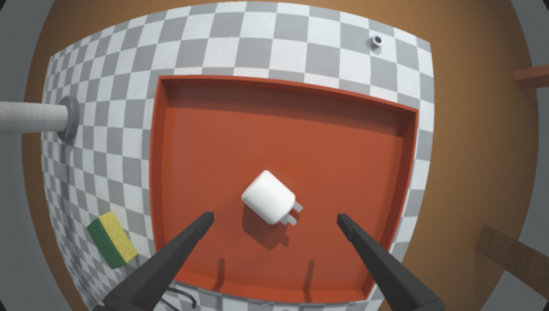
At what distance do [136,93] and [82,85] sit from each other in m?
0.172

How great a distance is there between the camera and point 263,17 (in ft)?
0.661

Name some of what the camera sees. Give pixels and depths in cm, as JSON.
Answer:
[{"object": "plug", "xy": [270, 199], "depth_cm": 17.7}, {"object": "tray", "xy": [305, 154], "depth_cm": 21.4}, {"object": "sponge", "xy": [111, 240], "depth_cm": 20.2}, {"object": "nut", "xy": [375, 43], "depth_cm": 19.2}]

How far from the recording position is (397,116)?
206 millimetres

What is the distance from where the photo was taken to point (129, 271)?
248mm

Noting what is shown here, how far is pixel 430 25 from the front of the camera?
932 millimetres

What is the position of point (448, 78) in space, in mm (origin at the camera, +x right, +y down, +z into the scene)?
(1346, -599, 973)

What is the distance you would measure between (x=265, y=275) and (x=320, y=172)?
0.161m

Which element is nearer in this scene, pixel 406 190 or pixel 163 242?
pixel 406 190

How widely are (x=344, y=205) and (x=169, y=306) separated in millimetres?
361

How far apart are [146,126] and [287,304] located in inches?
13.20

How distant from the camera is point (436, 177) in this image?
1.053 metres

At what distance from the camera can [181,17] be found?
203 mm

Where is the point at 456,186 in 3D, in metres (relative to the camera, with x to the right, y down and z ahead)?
(1.479, 0.250, 1.053)

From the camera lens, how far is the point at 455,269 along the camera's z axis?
44.67 inches

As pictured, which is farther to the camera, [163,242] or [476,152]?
[476,152]

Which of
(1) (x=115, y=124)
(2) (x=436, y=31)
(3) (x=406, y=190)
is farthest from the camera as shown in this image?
(2) (x=436, y=31)

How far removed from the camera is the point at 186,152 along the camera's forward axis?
21.8cm
